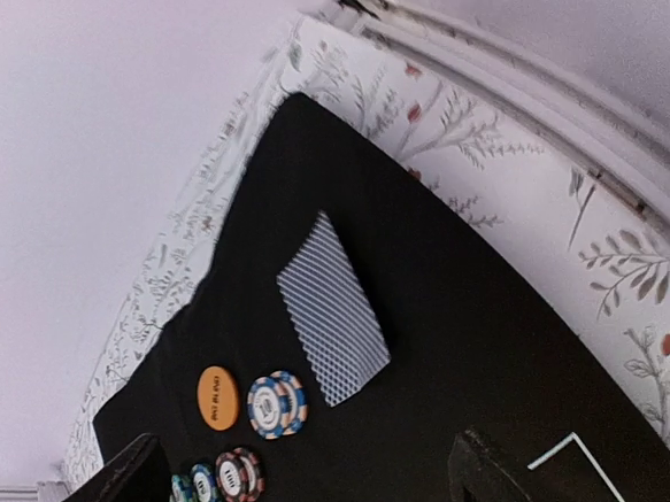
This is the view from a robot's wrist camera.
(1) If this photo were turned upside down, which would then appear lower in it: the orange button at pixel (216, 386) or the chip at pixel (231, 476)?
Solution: The orange button.
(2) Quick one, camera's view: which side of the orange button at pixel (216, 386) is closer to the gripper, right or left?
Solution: Right.
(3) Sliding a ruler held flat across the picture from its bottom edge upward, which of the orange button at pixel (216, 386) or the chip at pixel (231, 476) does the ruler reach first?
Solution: The chip.
